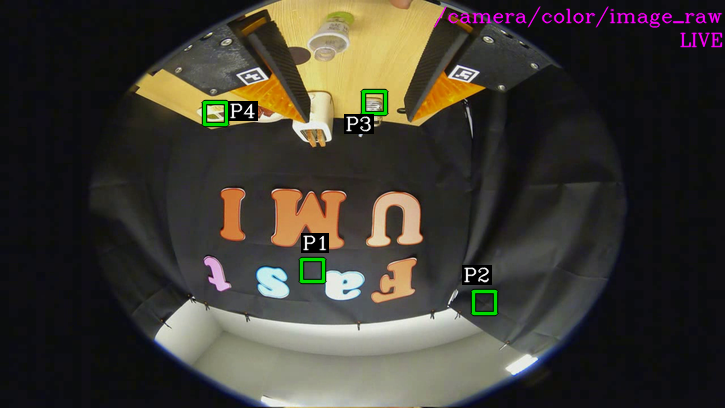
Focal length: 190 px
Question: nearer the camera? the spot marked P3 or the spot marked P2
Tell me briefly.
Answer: The spot marked P3 is the nearer one.

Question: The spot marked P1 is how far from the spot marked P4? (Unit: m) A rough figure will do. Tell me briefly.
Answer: Roughly 1.00 meters in a straight line.

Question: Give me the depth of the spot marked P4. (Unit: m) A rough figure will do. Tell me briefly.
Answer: The spot marked P4 sits about 0.55 meters away.

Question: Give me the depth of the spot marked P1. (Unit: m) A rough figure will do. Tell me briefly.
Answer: Approximately 0.88 meters.

